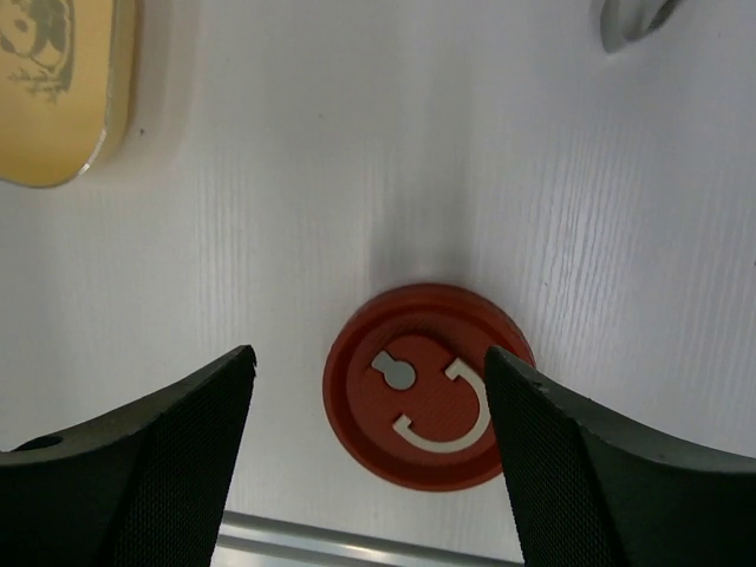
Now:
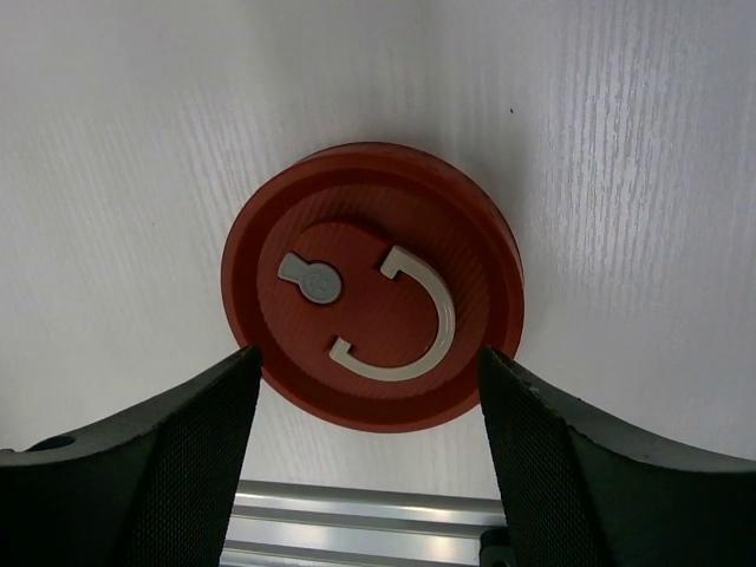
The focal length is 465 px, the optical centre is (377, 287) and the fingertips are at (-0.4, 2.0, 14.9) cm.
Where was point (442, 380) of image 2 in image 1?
[475, 454]
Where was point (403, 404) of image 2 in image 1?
[444, 470]
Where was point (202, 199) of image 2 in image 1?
[317, 302]
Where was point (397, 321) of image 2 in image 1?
[449, 409]
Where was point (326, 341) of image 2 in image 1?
[393, 417]
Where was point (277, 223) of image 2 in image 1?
[376, 329]
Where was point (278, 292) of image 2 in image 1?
[365, 377]
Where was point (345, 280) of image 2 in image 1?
[418, 375]
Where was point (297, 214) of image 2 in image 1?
[393, 325]
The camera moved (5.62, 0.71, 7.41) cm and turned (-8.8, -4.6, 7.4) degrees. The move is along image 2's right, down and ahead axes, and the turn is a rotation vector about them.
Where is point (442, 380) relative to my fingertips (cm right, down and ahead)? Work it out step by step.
Same point in image 1: (475, 454)
Lens distortion: small
Without the rotation = (475, 454) rotated by (8.8, 4.6, -7.4) degrees = (526, 364)
Disparity in x = 526 − 442 = 84 px
Pixels from centre = 526 − 377 = 149 px
Depth = (focal length × move right − pixels from centre × move ahead) / disparity = (465 × 5.62 − 149 × 7.41) / 84 = (2613.3 − 1104.09) / 84 = 1509.21 / 84 = 18.0 cm
Right of the camera = (x − centre x) × depth / focal length = (442 − 377) × 18.0 / 465 = 2.5 cm
Down from the camera = (y − centre y) × depth / focal length = (380 − 287) × 18.0 / 465 = 3.6 cm
From the fingertips = (right, down, depth) − fingertips = (2.5, 3.6, 18.0) − (-0.4, 2.0, 14.9) = (2.9, 1.6, 3.1) cm
Would closing now pinch that exact spot? no
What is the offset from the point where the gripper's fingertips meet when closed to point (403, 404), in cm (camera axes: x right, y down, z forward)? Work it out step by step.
Same point in image 1: (444, 470)
Lens distortion: small
Without the rotation = (444, 470) rotated by (8.8, 4.6, -7.4) degrees = (497, 382)
Disparity in x = 497 − 403 = 94 px
Pixels from centre = 497 − 377 = 120 px
Depth = (focal length × move right − pixels from centre × move ahead) / disparity = (465 × 5.62 − 120 × 7.41) / 94 = (2613.3 − 889.2) / 94 = 1724.1 / 94 = 18.3 cm
Right of the camera = (x − centre x) × depth / focal length = (403 − 377) × 18.3 / 465 = 1.0 cm
Down from the camera = (y − centre y) × depth / focal length = (404 − 287) × 18.3 / 465 = 4.6 cm
From the fingertips = (right, down, depth) − fingertips = (1.0, 4.6, 18.3) − (-0.4, 2.0, 14.9) = (1.4, 2.6, 3.4) cm
Would closing now pinch that exact spot? no
